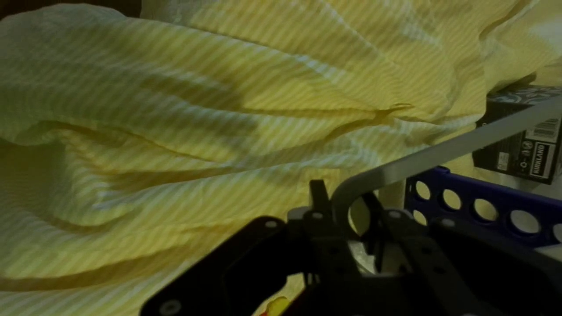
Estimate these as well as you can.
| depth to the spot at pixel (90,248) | 8.6 in. |
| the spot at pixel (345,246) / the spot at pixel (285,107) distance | 7.1 in. |
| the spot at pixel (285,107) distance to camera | 10.5 in. |
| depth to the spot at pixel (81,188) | 8.8 in. |
